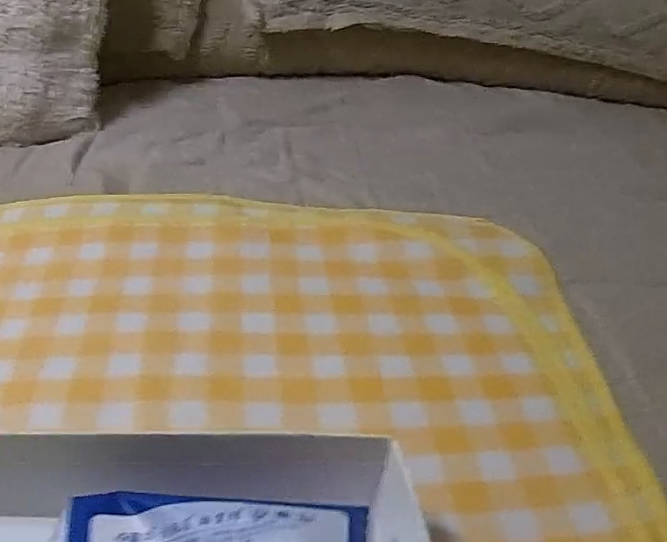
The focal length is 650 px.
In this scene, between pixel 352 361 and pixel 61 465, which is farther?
pixel 352 361

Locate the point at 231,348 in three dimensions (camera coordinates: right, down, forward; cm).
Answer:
(-5.9, 4.4, 37.3)

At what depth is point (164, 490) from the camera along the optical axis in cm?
25.9

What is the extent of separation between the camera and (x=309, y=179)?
0.57m

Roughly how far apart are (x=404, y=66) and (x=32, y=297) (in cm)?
58.7

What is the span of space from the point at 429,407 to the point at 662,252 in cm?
31.0

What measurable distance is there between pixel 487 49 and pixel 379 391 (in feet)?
2.03

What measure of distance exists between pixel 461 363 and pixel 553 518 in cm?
11.7

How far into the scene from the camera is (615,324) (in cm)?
42.9

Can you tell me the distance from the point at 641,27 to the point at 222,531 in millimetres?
934

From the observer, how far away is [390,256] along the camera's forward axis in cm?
46.8

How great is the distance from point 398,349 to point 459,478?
10.0 cm

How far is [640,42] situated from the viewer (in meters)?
0.84

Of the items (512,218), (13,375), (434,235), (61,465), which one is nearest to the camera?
(61,465)

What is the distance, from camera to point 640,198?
61.1 cm

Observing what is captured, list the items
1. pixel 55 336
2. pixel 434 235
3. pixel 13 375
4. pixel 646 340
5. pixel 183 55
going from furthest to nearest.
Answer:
1. pixel 183 55
2. pixel 434 235
3. pixel 646 340
4. pixel 55 336
5. pixel 13 375

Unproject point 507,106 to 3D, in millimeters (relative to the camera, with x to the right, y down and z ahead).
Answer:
(217, -214, 794)

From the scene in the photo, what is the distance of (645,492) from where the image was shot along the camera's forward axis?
11.93 inches

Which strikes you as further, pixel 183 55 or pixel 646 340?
pixel 183 55

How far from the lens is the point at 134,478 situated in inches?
10.01

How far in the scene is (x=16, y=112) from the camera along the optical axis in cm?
59.8

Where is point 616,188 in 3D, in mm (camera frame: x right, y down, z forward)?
(287, -94, 625)

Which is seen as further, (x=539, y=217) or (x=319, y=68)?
(x=319, y=68)
